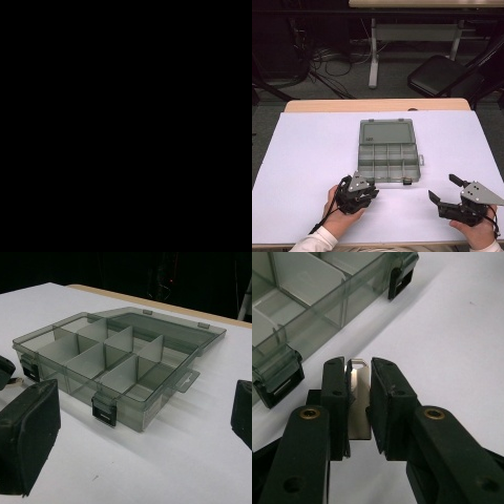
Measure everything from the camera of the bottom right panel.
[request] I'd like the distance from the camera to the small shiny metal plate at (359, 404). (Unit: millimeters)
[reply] 94
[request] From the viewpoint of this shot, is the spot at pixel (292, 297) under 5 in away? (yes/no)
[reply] No
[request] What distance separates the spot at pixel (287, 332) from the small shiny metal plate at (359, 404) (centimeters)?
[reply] 4.9
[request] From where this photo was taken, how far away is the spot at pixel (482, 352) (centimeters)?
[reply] 17.4
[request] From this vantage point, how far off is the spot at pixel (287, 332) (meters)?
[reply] 0.108
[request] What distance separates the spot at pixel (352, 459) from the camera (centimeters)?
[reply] 12.0
